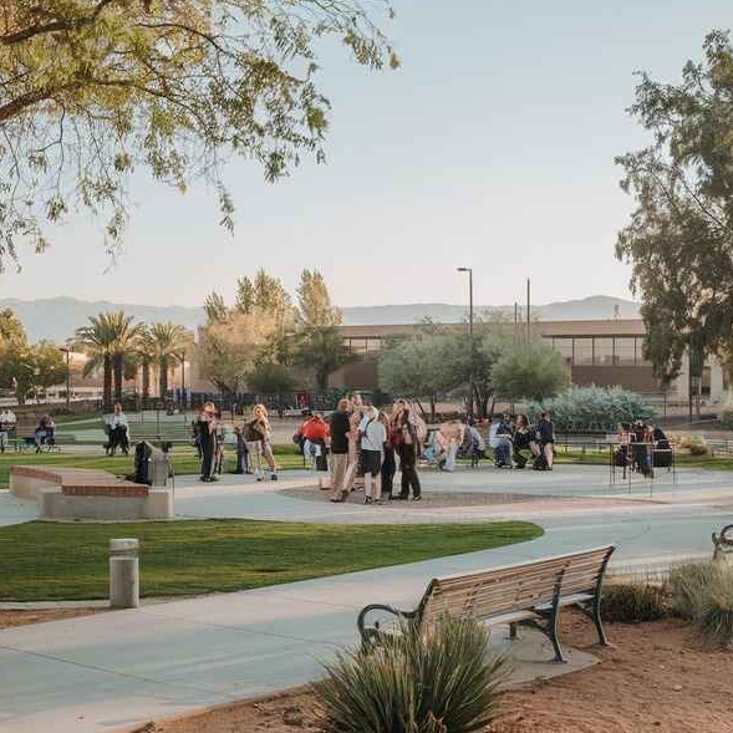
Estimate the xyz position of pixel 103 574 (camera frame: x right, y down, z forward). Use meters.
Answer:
(-2.61, 2.07, 11.83)

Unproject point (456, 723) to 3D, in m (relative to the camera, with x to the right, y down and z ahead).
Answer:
(0.46, 1.83, 6.12)

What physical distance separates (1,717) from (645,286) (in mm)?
14618

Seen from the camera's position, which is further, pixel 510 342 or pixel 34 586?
pixel 510 342

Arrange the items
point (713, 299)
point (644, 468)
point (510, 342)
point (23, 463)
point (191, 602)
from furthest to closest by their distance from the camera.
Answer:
1. point (510, 342)
2. point (23, 463)
3. point (644, 468)
4. point (713, 299)
5. point (191, 602)

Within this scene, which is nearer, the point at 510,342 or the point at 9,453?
the point at 9,453

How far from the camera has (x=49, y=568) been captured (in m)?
12.3

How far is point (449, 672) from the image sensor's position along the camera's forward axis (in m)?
6.20

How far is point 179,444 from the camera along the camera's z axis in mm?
41872

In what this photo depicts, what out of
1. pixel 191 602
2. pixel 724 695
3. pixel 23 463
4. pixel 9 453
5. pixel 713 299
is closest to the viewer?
pixel 724 695

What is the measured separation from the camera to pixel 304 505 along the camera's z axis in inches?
769

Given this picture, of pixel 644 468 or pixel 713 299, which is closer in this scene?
pixel 713 299

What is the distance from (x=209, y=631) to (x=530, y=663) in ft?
8.16

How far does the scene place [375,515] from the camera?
18069 mm

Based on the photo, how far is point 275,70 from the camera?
35.9 ft

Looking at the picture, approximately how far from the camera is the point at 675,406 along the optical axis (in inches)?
3144

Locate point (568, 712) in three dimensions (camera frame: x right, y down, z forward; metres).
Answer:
(1.15, 1.98, 6.84)

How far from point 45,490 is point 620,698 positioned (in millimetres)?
12802

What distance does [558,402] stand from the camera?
47.7 m

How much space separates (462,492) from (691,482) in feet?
18.9

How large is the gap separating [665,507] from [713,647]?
36.3ft

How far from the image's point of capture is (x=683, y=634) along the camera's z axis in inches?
357

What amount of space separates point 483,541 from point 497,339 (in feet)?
191
